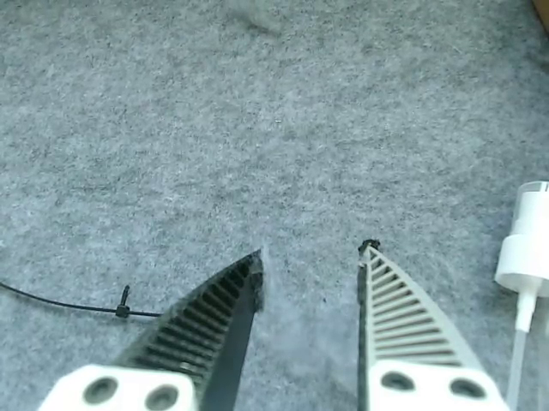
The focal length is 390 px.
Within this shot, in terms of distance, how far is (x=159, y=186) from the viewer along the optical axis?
19.7 cm

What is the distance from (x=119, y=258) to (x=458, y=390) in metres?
0.16

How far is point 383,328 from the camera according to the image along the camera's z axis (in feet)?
0.31

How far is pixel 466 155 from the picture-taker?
0.584 feet

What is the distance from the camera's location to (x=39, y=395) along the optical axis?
0.545 feet

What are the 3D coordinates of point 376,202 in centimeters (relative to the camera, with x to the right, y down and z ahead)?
(4.7, -0.1, 17.6)

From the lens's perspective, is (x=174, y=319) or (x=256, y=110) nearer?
(x=174, y=319)

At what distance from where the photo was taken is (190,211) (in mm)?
189

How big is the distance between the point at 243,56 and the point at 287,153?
0.233 ft

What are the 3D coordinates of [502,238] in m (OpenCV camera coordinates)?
(0.095, 0.014, 0.162)

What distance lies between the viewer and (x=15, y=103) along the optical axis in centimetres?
23.4

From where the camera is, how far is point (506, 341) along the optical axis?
14.7 cm

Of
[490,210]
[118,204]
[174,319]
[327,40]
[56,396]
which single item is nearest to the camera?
[56,396]

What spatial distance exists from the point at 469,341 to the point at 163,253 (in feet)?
0.44

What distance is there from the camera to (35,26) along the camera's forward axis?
26.0 centimetres

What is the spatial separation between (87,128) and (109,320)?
0.358 ft

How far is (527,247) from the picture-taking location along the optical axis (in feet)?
0.47

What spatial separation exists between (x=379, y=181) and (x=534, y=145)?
7.1cm

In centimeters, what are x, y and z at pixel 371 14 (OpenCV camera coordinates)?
(5.6, -10.8, 22.2)

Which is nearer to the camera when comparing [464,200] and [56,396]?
[56,396]

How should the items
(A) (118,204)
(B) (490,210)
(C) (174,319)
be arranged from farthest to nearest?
(A) (118,204), (B) (490,210), (C) (174,319)

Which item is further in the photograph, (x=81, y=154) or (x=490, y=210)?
(x=81, y=154)

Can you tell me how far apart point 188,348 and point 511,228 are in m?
0.13
